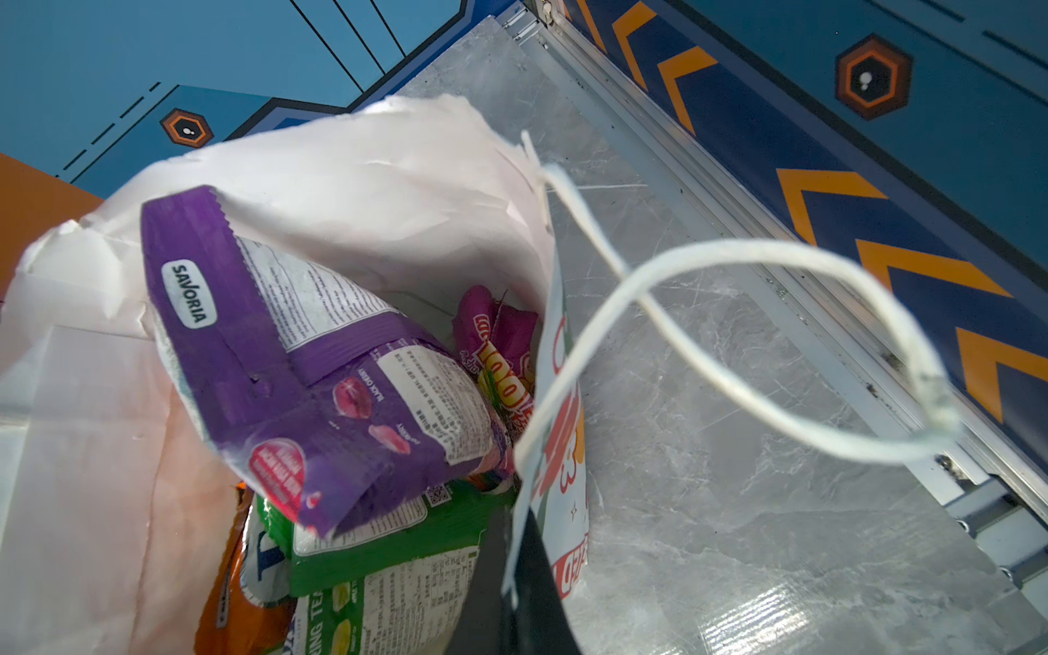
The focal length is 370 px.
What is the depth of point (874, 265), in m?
0.291
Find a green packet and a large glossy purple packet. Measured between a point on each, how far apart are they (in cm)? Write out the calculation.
Green packet: pixel (397, 539), depth ≈ 18.0 cm
Large glossy purple packet: pixel (284, 369), depth ≈ 11.1 cm
Offset in the image plane ≈ 8.8 cm
Depth offset = 18.0 − 11.1 = 6.9 cm
Straight-line distance = √(offset in the image plane² + depth offset²) = √(8.8² + 6.9²) = 11.2 cm
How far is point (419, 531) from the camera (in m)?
0.185
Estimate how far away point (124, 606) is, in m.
0.131
